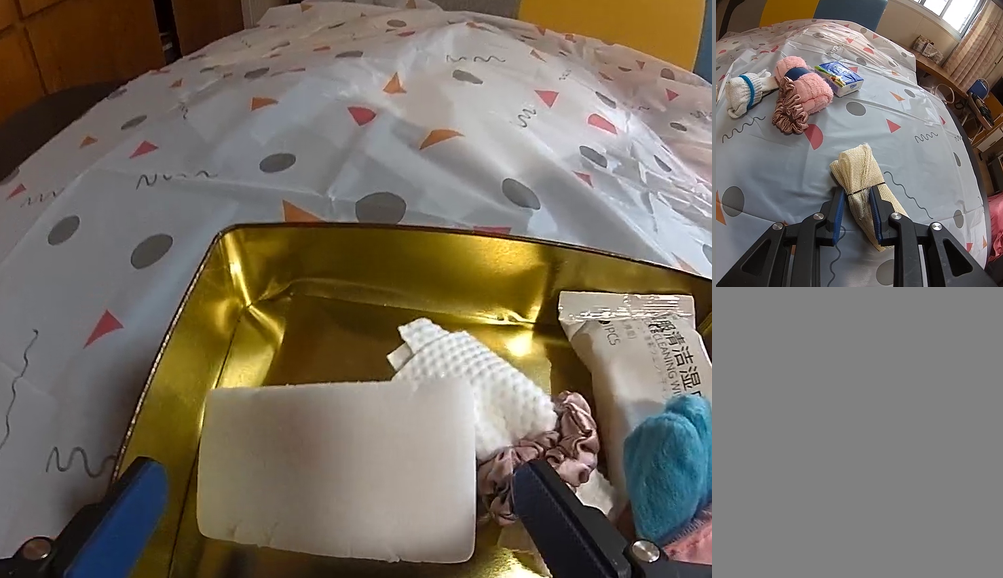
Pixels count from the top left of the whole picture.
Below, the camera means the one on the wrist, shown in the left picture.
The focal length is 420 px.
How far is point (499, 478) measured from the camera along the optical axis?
119 mm

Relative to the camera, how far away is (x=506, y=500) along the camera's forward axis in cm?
11.8

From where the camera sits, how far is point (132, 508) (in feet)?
0.254

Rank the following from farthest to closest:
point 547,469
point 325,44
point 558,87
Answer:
point 325,44, point 558,87, point 547,469

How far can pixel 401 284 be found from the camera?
0.201 metres

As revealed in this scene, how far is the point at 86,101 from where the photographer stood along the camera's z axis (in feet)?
1.577

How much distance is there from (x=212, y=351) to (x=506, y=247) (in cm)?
13.7

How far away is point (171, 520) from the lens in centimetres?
12.9

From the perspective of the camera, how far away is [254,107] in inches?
13.48

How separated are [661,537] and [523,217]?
0.663 ft

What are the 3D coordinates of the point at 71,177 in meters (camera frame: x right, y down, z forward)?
(-0.266, -0.115, 0.320)

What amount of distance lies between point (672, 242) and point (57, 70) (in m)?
1.068

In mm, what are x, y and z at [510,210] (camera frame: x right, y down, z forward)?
(99, -52, 253)

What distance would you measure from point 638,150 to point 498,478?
40.8cm

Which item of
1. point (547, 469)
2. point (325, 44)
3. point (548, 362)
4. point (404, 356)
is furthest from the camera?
point (325, 44)

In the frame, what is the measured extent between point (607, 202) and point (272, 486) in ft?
0.968

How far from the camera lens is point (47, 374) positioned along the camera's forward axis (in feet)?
0.596

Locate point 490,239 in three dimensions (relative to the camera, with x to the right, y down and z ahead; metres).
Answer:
(0.059, -0.023, 0.176)

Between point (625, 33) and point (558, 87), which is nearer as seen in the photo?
point (558, 87)

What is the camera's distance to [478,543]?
13.2cm

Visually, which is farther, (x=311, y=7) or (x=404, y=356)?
(x=311, y=7)

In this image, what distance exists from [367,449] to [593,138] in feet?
1.244

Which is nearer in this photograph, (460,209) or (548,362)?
(548,362)
